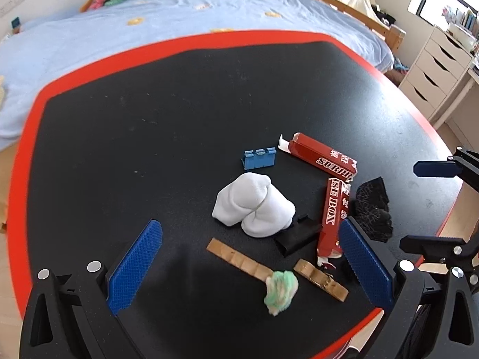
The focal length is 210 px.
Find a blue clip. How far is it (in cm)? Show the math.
Pixel: (260, 158)
Edges: (241, 162), (275, 155)
Size in the image = sqrt((275 - 241)^2 + (162 - 155)^2) = 35 px
Physical size: about 3.5 cm
Depth = focal length * physical size / size in the image = 210 * 3.5 / 35 = 21.0 cm
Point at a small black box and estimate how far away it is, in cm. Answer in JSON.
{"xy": [298, 235], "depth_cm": 17.0}
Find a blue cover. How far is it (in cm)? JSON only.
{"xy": [178, 17], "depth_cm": 58.1}
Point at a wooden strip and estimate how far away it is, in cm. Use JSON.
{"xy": [237, 258], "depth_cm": 16.2}
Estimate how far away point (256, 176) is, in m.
0.161
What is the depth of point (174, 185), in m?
0.194
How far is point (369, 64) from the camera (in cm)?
42.5
